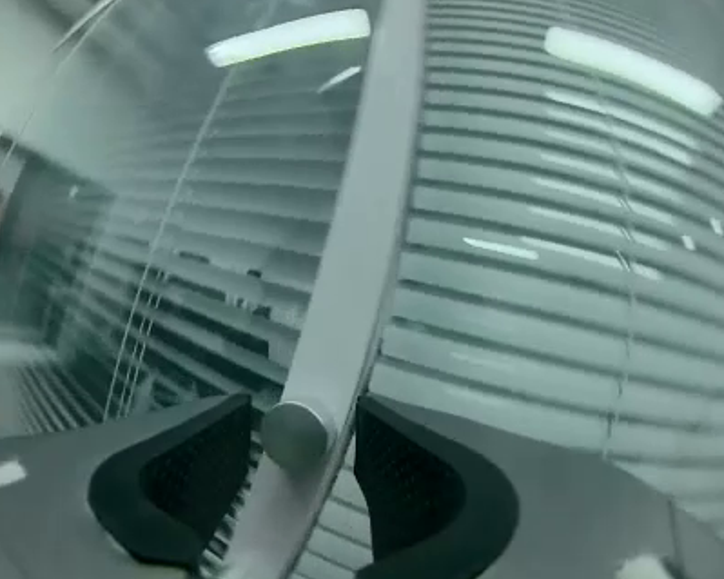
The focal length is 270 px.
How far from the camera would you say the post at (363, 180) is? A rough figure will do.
6 inches

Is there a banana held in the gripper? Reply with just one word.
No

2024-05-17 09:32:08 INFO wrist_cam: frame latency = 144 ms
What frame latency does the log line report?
The log line reports a frame latency of 144 ms.

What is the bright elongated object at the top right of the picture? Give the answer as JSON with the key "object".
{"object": "ceiling light"}

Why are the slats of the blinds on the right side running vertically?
They aren't vertical; the slats on the right run roughly horizontally.

